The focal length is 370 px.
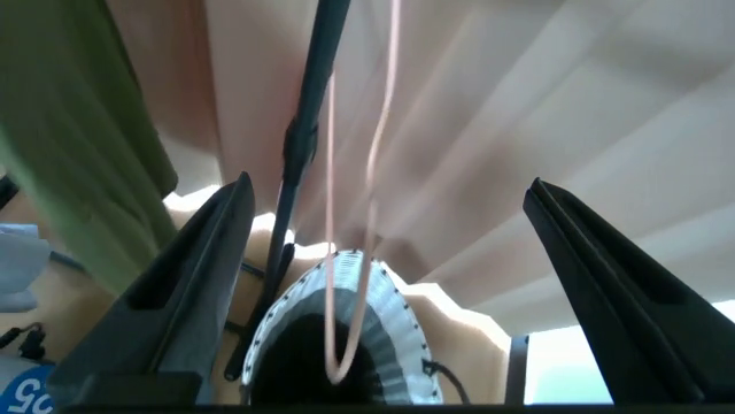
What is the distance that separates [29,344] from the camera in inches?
31.41

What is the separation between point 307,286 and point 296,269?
15.79 inches

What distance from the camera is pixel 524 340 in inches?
45.01

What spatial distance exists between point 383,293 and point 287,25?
482 millimetres

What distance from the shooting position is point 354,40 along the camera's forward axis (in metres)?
0.47

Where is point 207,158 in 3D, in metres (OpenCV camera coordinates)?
(-0.385, -0.122, 0.909)

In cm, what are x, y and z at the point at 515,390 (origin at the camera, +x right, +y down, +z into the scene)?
(44.1, 53.4, 108.1)

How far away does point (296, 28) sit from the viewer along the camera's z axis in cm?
47.0

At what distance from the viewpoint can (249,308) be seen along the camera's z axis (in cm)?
99.0

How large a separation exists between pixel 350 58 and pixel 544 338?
0.99 m

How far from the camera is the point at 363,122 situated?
599 millimetres

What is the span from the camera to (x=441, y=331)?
1.15 meters

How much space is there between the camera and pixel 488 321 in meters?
1.19

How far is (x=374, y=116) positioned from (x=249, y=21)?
0.725 ft

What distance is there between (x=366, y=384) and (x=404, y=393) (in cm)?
12.3

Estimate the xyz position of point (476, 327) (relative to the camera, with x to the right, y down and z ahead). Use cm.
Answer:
(35.6, 38.0, 118.4)

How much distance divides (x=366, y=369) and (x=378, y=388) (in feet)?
0.15

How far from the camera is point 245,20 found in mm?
462
